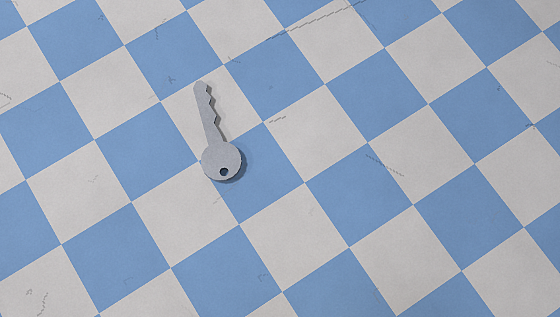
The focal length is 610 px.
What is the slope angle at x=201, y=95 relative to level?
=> Approximately 0°.
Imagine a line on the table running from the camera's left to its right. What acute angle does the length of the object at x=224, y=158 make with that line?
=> Approximately 65°.
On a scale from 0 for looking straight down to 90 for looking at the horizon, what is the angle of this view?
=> Approximately 17°.
